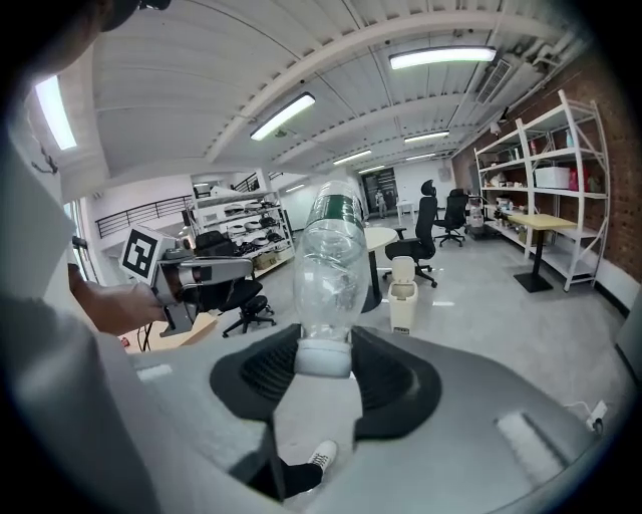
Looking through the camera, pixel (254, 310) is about 1.535m away.
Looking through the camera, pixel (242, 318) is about 1.457m away.
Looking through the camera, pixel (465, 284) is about 1.271m away.
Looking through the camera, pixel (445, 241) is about 2.467m away.
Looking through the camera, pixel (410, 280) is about 1.055m away.
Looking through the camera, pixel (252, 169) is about 3.103m away.
